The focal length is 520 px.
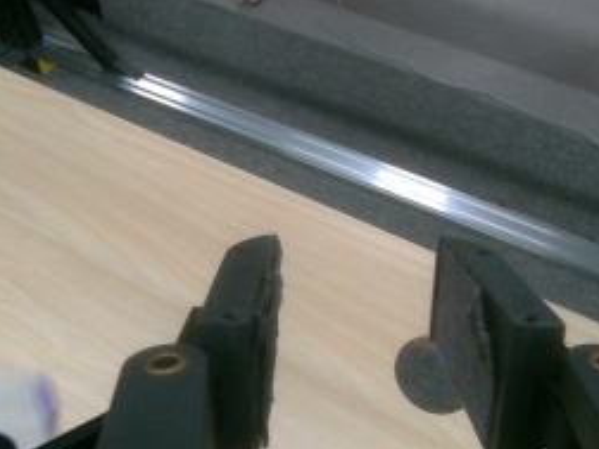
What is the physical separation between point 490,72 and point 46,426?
59.72 inches

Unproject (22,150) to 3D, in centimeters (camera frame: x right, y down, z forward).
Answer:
(-21.1, -5.6, 39.8)

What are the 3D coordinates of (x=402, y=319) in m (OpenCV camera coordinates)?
(0.067, 0.061, 0.330)

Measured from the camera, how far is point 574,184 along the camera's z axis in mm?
1265

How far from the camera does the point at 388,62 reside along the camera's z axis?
150.3cm

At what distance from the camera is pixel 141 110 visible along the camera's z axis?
1322 millimetres

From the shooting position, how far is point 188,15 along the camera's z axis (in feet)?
5.176

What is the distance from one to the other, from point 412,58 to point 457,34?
210 mm

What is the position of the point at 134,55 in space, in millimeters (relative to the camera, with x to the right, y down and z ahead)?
(-457, -468, 1456)

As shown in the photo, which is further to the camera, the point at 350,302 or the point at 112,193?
the point at 112,193

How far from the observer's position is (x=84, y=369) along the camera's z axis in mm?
300

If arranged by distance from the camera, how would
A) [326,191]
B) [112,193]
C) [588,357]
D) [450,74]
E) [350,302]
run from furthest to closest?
[450,74]
[326,191]
[112,193]
[350,302]
[588,357]

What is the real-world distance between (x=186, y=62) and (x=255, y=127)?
33.2 centimetres

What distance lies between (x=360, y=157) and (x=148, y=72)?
63.3cm

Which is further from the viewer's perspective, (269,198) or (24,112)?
(24,112)

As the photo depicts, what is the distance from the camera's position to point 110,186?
0.382m

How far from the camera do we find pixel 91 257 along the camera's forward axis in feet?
1.133

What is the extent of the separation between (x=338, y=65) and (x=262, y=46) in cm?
22.9

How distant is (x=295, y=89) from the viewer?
1411 mm

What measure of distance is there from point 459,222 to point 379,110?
39.6 centimetres

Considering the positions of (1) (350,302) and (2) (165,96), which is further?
(2) (165,96)

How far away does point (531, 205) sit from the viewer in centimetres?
121.9

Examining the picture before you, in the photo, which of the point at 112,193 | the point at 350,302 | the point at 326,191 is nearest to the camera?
the point at 350,302
